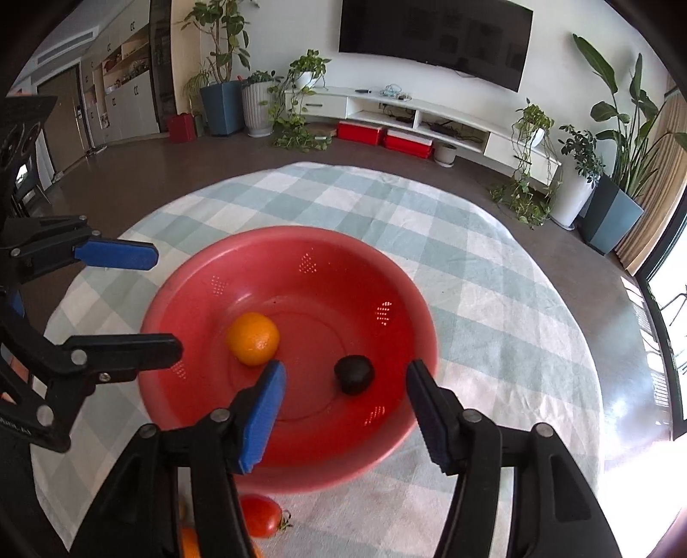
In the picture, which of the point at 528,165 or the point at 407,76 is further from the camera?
the point at 407,76

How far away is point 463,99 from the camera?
4.455 ft

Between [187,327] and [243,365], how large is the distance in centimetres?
5.3

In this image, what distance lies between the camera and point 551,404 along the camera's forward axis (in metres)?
0.179

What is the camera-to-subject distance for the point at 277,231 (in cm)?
21.2

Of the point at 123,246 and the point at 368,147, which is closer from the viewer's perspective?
the point at 123,246

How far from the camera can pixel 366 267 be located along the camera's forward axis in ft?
0.665

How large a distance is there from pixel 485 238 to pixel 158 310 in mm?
380

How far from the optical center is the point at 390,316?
191 mm

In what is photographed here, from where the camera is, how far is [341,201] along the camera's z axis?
34.8cm

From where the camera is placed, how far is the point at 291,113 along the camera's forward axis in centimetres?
159.1

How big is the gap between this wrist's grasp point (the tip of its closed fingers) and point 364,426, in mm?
40

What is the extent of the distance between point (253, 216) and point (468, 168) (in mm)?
1943

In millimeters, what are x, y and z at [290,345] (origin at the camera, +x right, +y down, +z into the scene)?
(-43, 38, 207)

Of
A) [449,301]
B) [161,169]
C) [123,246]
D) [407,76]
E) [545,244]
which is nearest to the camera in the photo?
[123,246]

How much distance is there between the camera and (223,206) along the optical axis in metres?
0.326

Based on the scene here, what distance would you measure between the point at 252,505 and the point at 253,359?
101 mm

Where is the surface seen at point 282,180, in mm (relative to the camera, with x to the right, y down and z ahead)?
(-98, -187, 379)

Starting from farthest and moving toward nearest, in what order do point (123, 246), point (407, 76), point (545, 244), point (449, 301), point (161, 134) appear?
point (161, 134), point (407, 76), point (545, 244), point (449, 301), point (123, 246)

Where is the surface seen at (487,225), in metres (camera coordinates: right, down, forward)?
(0.215, -0.110, 0.345)

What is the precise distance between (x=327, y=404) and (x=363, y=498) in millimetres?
73

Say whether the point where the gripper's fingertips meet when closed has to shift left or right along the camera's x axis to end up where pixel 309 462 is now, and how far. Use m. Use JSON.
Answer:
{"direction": "left", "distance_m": 0.018}

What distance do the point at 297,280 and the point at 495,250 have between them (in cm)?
26.2

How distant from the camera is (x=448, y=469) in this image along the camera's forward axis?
0.193 feet

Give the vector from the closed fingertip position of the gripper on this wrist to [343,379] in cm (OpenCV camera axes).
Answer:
(-0.2, 1.9, 4.5)

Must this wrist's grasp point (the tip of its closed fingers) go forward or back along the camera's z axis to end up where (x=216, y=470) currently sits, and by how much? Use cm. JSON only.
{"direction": "back", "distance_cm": 7.9}
